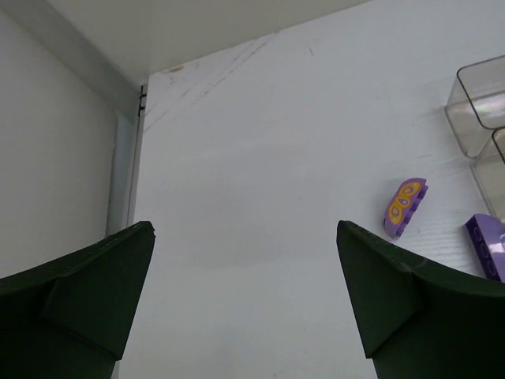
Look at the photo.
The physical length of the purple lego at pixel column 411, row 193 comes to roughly 65 millimetres.
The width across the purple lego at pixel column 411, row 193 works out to 25 millimetres.
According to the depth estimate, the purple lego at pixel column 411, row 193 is 311 millimetres from the camera.
